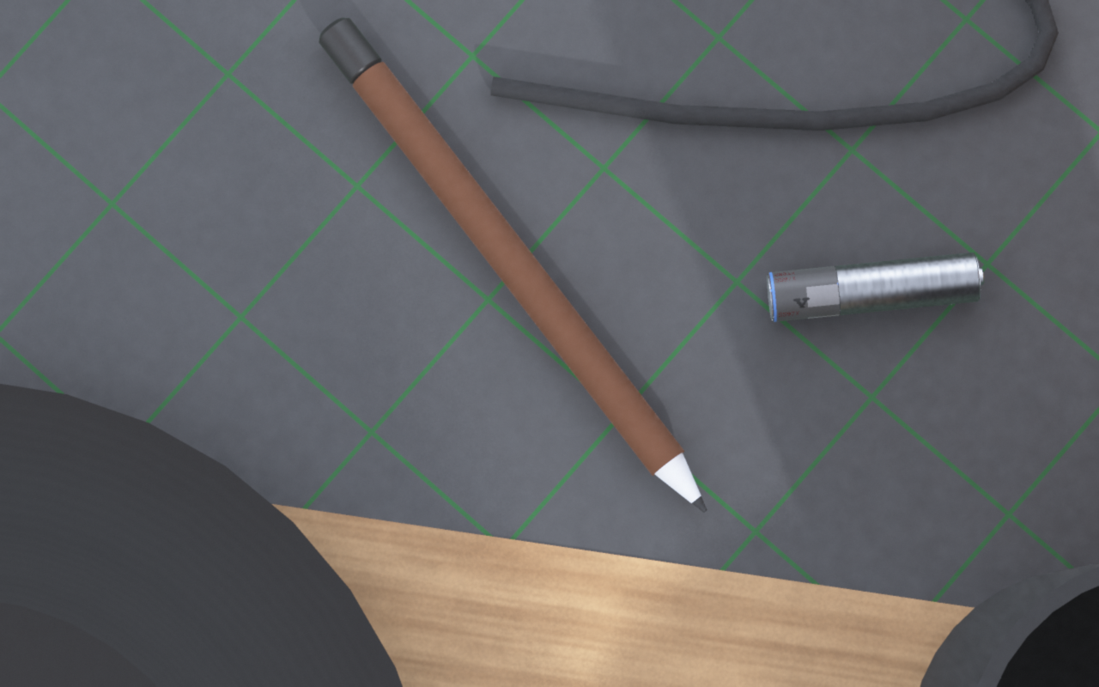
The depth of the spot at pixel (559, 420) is 566 mm.
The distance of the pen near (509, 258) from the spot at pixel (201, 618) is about 99 mm.
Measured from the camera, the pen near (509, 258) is 561 mm away.
